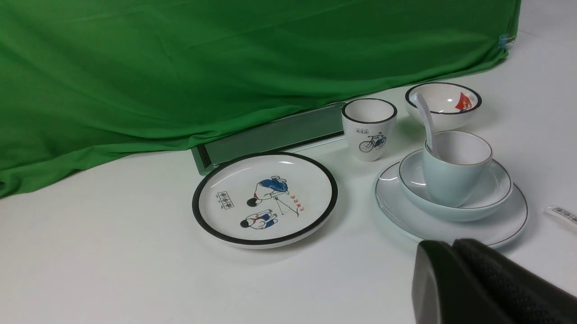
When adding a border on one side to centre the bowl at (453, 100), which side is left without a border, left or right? Left.
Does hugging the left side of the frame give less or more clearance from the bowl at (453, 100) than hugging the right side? More.
